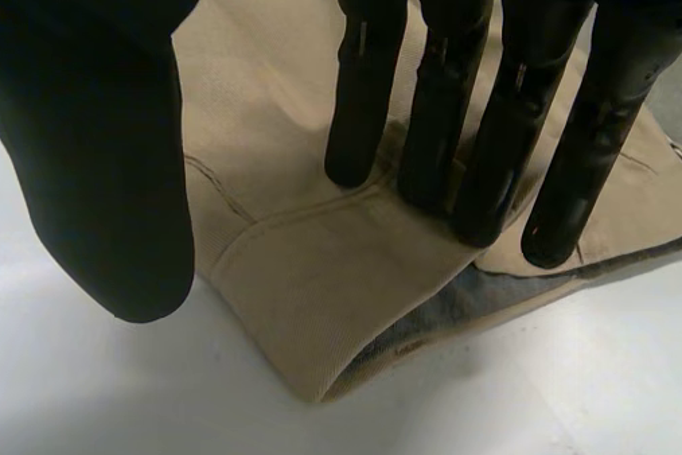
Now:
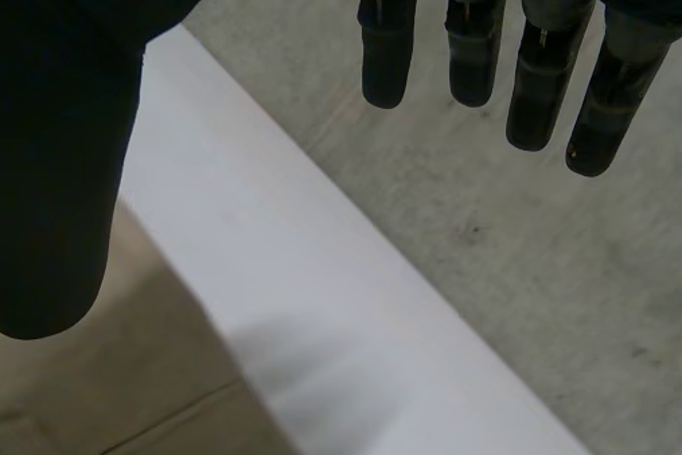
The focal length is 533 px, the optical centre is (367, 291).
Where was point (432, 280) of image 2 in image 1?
out of view
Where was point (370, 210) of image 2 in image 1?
[680, 136]
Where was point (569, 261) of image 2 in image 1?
out of view
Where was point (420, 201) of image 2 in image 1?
out of view
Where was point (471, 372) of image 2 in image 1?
out of view
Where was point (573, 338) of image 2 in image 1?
out of view
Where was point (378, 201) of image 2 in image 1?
out of view
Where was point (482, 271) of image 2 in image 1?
out of view
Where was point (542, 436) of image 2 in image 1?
out of view
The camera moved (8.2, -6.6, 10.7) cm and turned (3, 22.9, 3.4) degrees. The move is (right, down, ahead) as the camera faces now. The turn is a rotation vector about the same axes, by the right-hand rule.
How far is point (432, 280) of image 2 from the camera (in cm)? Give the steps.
Match in image 1: out of view, so can't triangulate
Depth by eye: about 58.8 cm
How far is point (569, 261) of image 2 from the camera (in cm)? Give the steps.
Match in image 1: out of view, so can't triangulate
Depth by eye: about 53.2 cm
